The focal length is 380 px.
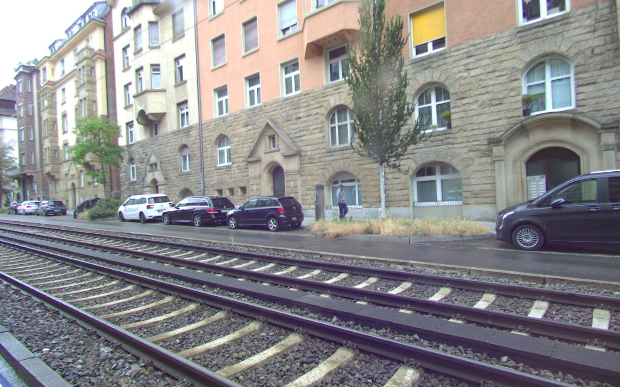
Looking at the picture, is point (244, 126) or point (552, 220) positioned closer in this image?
point (552, 220)

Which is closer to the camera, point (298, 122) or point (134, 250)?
point (134, 250)

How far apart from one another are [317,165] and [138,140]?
19.6 meters

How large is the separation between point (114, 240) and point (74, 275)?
614cm

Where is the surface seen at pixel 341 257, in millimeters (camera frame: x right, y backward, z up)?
(707, -8458, -1391)

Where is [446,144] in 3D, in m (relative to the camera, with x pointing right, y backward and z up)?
(5.54, -15.52, 1.94)

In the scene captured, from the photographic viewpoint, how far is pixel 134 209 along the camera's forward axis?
73.1 feet

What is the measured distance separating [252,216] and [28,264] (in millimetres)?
8325

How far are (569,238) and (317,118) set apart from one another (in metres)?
13.0

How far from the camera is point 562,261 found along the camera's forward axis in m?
9.03

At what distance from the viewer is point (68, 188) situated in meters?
42.0

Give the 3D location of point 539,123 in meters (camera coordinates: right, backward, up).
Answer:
(8.01, -13.48, 2.37)

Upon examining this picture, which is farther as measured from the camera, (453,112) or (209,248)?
(453,112)

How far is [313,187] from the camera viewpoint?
19.7m

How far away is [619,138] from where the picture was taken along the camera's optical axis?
1218cm

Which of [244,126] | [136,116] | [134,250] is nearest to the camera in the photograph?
[134,250]

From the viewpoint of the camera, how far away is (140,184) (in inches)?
1247

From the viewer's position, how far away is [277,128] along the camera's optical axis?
21184 millimetres

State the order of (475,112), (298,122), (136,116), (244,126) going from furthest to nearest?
(136,116) → (244,126) → (298,122) → (475,112)

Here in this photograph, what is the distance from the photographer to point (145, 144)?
102 feet

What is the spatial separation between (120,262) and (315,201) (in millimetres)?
9641

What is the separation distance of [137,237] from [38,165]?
46.2 m

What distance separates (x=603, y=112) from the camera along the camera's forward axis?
12408 millimetres
